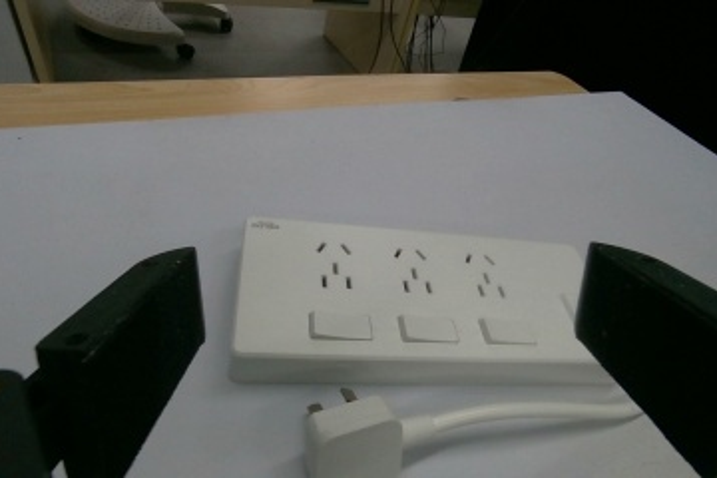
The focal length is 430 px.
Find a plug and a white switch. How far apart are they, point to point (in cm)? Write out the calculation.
Plug: at (355, 433), depth ≈ 15.7 cm
White switch: at (333, 325), depth ≈ 19.9 cm
Offset in the image plane ≈ 3.2 cm
Depth offset = 19.9 − 15.7 = 4.2 cm
Total distance = √(offset in the image plane² + depth offset²) = √(3.2² + 4.2²) = 5.3 cm
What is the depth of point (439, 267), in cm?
24.2
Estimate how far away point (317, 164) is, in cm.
32.7
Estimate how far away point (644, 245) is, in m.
0.342
